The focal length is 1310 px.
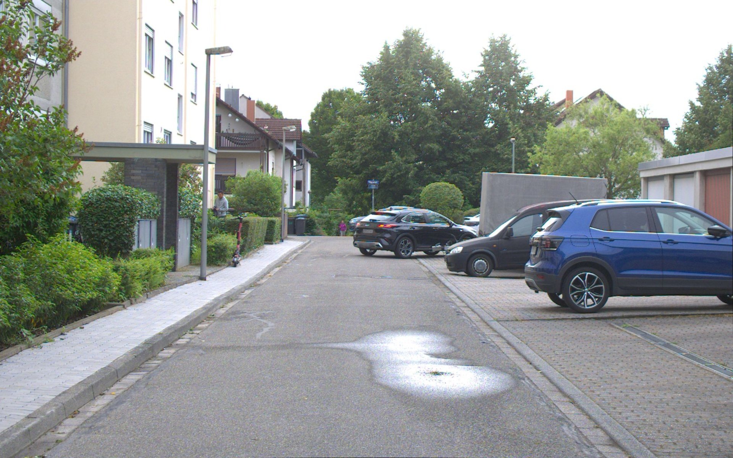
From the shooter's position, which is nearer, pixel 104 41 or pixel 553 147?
pixel 104 41

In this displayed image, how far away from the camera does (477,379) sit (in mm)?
11675

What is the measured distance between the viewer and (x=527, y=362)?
42.6 ft

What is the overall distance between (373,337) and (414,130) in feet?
181

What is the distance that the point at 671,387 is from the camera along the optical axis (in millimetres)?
11334

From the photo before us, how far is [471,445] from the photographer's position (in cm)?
841

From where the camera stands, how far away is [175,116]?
4076 cm

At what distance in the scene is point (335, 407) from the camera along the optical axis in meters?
9.83

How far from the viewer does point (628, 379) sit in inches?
467

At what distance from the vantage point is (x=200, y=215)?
29890 mm

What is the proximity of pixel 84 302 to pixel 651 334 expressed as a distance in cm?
682

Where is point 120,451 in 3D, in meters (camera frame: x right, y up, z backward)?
(-1.55, -1.44, -8.33)

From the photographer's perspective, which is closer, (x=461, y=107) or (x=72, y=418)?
(x=72, y=418)

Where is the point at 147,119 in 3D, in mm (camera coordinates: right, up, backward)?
(-5903, 2842, -35613)

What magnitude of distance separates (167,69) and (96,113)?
3.91 metres

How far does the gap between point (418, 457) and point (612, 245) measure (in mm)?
10816

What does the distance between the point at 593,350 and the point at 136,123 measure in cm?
2339

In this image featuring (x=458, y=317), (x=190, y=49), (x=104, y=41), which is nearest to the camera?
(x=458, y=317)

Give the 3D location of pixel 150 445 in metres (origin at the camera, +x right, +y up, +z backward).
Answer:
(-1.39, -1.43, -8.51)

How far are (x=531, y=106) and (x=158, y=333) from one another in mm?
58074

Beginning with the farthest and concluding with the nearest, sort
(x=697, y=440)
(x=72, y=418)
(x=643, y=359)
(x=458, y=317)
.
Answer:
(x=458, y=317)
(x=643, y=359)
(x=72, y=418)
(x=697, y=440)

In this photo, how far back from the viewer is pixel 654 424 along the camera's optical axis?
9359 mm

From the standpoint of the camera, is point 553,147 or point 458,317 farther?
point 553,147
